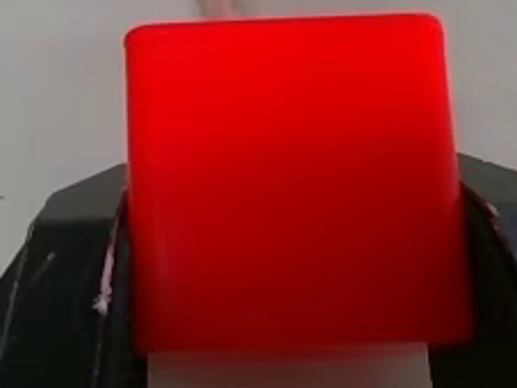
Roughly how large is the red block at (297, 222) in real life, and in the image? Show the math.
True size ≈ 2.9 cm
Endpoints: (285, 16), (305, 353)
Size in pixels = √((305 − 285)² + (353 − 16)²) = 338 px
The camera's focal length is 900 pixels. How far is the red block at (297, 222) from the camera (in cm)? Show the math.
Depth = focal length × true size / size in pixels = 900 × 2.9 / 338 = 7.7 cm
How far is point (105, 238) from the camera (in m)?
0.073
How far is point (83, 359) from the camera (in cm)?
6.3
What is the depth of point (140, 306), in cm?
7.7
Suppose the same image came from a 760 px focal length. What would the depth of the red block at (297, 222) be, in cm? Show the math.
Depth = focal length × true size / size in pixels = 760 × 2.9 / 338 = 6.5 cm
